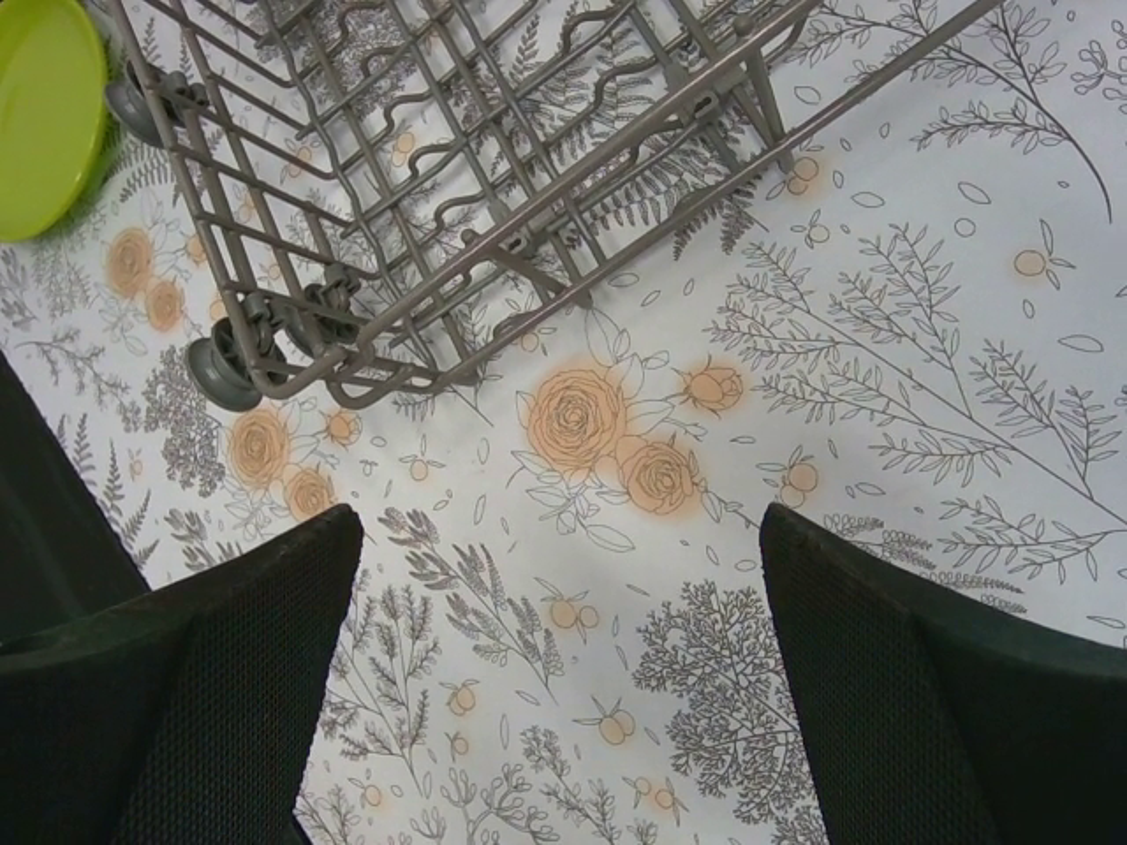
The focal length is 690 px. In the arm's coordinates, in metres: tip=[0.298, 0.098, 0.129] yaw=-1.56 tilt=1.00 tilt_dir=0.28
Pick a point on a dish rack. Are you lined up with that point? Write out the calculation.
Dish rack: pixel (365, 245)
Going straight down, the gripper lands at: (685, 503)
Gap right in the picture ≈ -0.148 m
Gap up in the picture ≈ 0.118 m
Picture right, in the arm's axes = (cos(yaw), sin(yaw)) = (cos(-1.56), sin(-1.56)) = (0.011, -1.000)
Picture up, in the arm's axes = (-sin(yaw), cos(yaw)) = (1.000, 0.011)
Move = gap right × picture right + gap up × picture up = -0.148 × (0.011, -1.000) + 0.118 × (1.000, 0.011) = (0.116, 0.149) m
Target = tip + move = (0.298, 0.098) + (0.116, 0.149) = (0.414, 0.247) m
Length of the move = √(0.116² + 0.149²) = 0.189 m
Lined up (within 0.02 m)? 0.189 ≥ 0.02, so no
